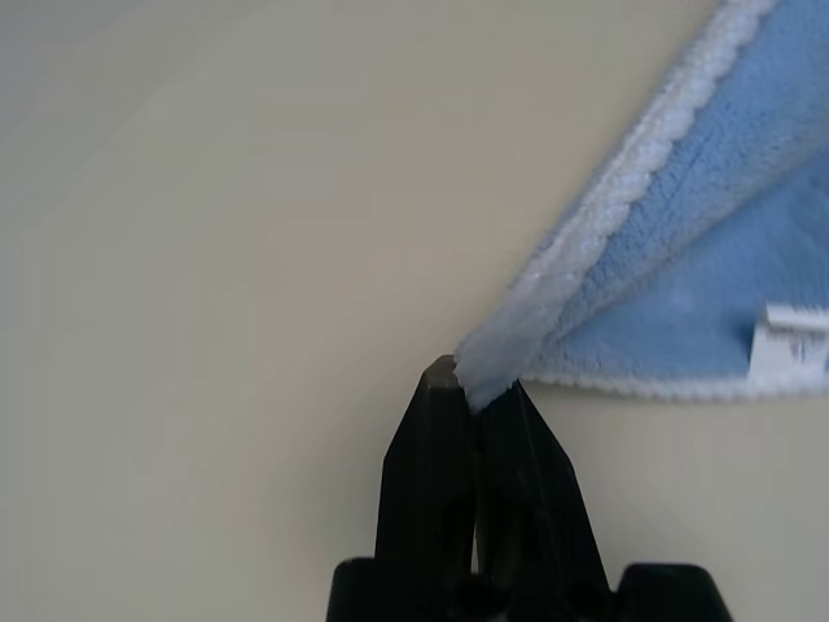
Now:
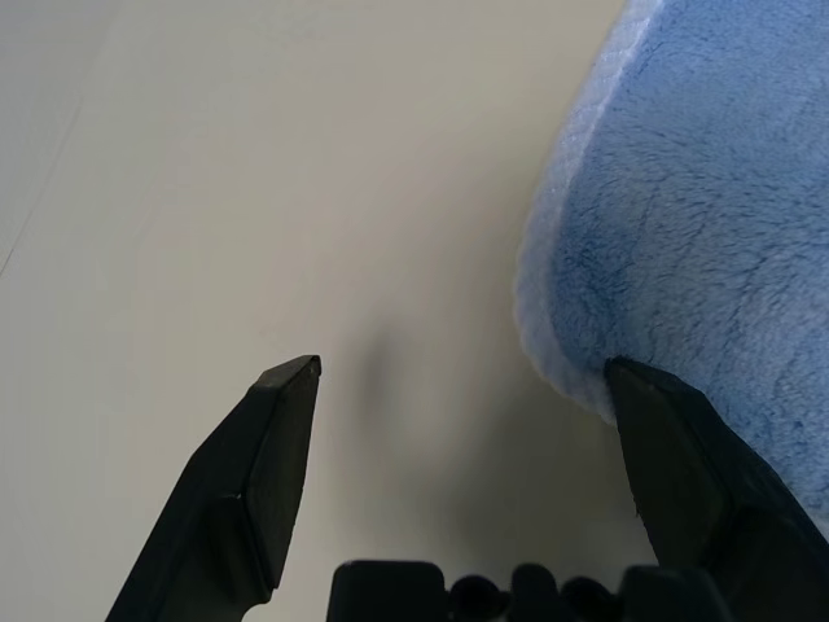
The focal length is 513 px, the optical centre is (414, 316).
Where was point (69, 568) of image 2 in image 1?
out of view
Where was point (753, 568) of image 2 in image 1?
on the gripper
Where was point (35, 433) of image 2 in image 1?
out of view
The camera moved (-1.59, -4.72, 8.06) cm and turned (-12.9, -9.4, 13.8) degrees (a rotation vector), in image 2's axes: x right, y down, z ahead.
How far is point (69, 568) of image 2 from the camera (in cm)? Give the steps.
Same point in image 1: out of view, so can't triangulate
Depth ≈ 25.6 cm
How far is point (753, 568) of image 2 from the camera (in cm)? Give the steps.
Same point in image 1: it moves with the camera, so can't triangulate
Depth ≈ 7.1 cm
